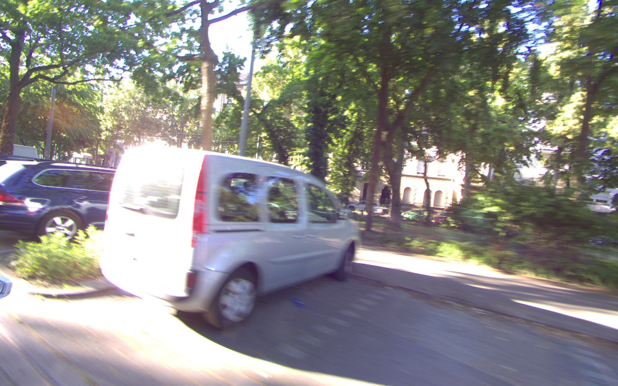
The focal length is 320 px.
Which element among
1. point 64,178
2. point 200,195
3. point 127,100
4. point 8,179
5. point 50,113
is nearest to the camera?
point 200,195

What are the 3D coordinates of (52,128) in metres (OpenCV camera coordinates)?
(-20.00, -5.46, 24.60)

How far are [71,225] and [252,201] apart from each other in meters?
4.63

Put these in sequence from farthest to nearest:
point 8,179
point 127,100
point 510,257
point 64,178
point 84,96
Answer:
point 127,100 → point 84,96 → point 510,257 → point 64,178 → point 8,179

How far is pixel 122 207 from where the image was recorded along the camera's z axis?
11.1 feet

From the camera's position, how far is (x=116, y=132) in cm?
4572

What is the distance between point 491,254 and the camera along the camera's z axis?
809cm

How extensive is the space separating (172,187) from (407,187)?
1591 inches

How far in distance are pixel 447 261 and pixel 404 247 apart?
127cm

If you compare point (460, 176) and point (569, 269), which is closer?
point (569, 269)

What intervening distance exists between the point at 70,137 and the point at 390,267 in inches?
1110

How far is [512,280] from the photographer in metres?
6.75

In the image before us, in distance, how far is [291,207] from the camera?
4175mm

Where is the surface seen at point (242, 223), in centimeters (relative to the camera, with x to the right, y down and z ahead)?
(-70, 22, 328)

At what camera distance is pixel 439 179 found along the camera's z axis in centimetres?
4058

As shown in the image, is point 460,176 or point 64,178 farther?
point 460,176

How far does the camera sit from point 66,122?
85.5 feet

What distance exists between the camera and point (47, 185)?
5.63m

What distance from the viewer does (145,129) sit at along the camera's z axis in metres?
38.6

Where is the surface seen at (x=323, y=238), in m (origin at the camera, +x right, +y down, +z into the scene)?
(0.20, 0.53, 4.66)

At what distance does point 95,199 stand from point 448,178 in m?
40.4

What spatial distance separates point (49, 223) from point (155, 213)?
13.5 ft
